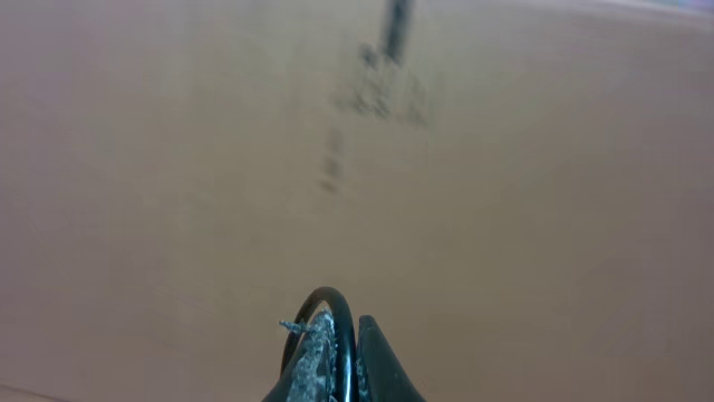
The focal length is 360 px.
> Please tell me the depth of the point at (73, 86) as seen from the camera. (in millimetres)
422mm.
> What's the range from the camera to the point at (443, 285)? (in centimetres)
45.8cm.
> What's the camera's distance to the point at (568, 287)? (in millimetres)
435mm.
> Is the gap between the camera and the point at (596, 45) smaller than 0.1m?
No.
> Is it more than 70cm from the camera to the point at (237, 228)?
No.
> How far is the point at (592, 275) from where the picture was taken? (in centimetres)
42.4cm.
